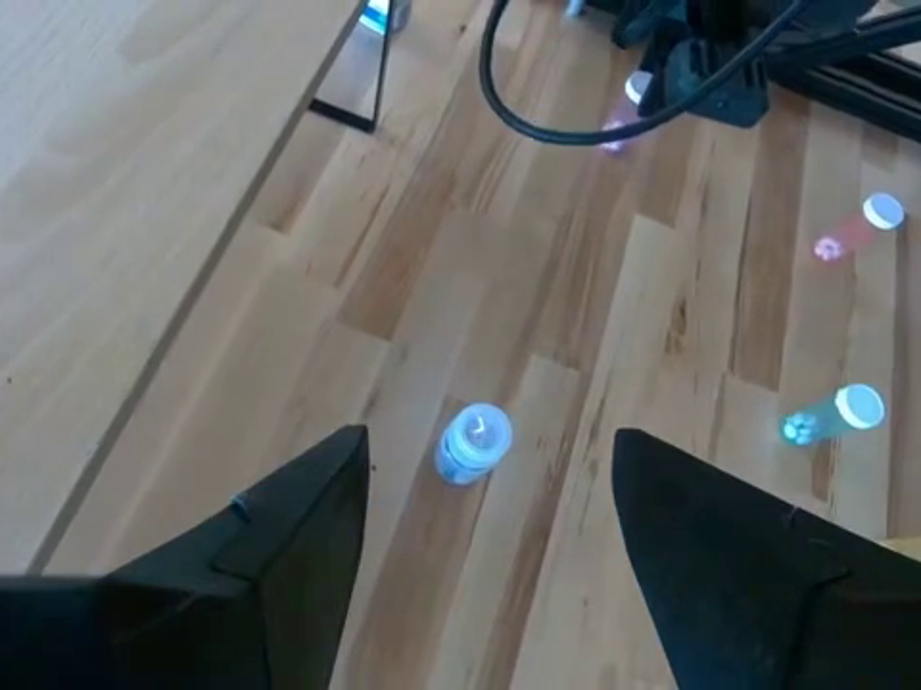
With a barrier placed midway between the white bottle at (476,437) and the white cap at (860,405), which side of it in the image, left or right, would the arm reach to grab the white cap at (860,405)?
Right
If the right side of the image is trimmed away right up to the gripper, is the white cap at (860,405) removed?
Yes
